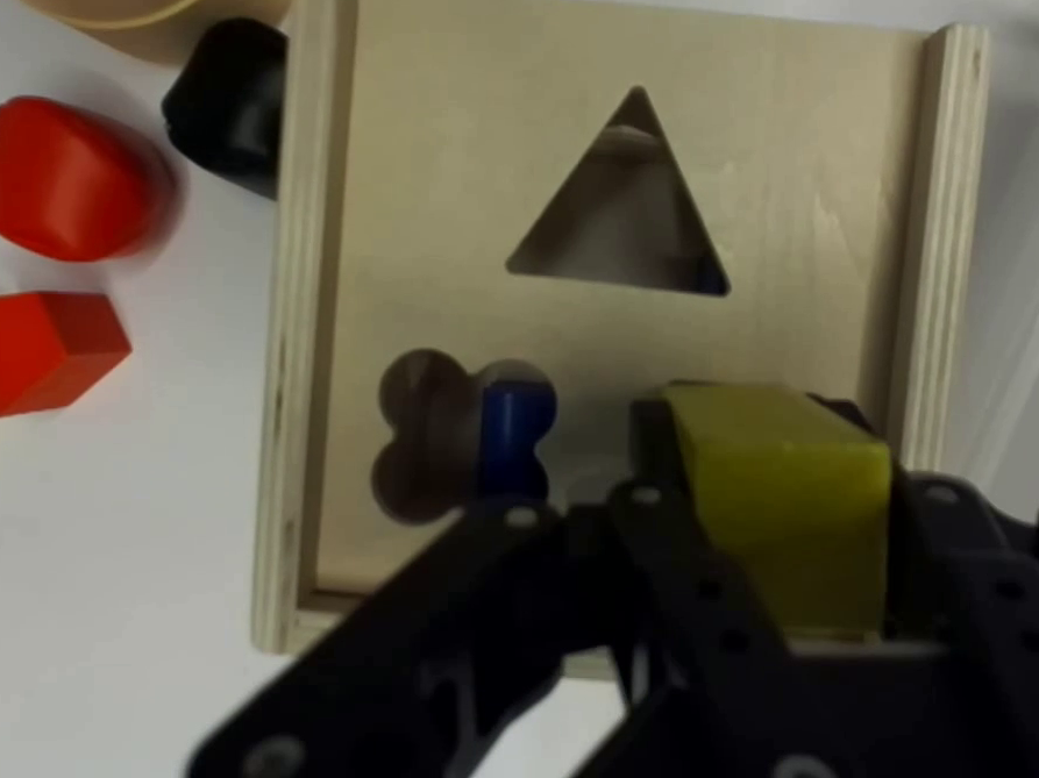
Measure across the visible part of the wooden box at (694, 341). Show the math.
Physical span ≈ 14.2 cm
Opposite edges: (272, 312), (951, 359)
Span in the image = √((951 − 272)² + (359 − 312)²) = 681 px
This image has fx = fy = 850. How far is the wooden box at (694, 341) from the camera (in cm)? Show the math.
Depth = focal length × physical span ÷ span in the image = 850 × 14.2 ÷ 681 = 17.7 cm
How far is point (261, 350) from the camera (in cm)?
31.5
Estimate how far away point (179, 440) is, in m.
0.32
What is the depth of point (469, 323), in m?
0.18
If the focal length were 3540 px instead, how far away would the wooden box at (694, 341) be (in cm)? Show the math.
Depth = focal length × physical span ÷ span in the image = 3540 × 14.2 ÷ 681 = 73.8 cm
